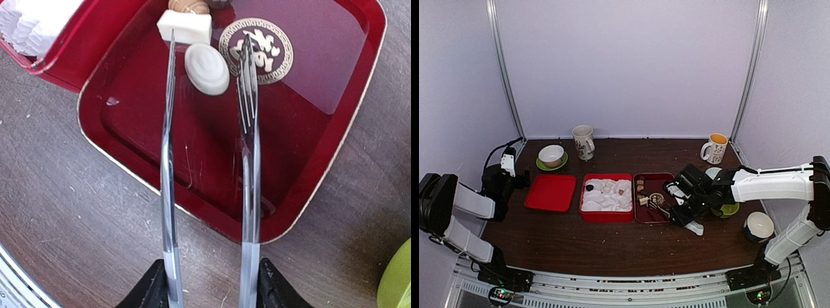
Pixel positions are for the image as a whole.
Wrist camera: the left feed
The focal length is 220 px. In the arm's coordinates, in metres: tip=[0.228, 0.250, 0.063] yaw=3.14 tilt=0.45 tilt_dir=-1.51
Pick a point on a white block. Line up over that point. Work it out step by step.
White block: pixel (184, 27)
Spot straight below the gripper: (214, 233)
Gap right in the image ≈ -0.016 m
Gap up in the image ≈ 0.137 m
Image right, in the arm's axes = (cos(yaw), sin(yaw)) = (cos(3.14), sin(3.14)) = (-1.000, 0.002)
Image up, in the arm's axes = (-sin(yaw), cos(yaw)) = (-0.002, -1.000)
Move = gap right × image right + gap up × image up = -0.016 × (-1.000, 0.002) + 0.137 × (-0.002, -1.000) = (0.016, -0.137) m
Target = tip + move = (0.228, 0.250) + (0.016, -0.137) = (0.244, 0.113) m
Distance to move = √(0.016² + (-0.137)²) = 0.138 m
Lined up already (within 0.02 m)? 0.138 ≥ 0.02, so no
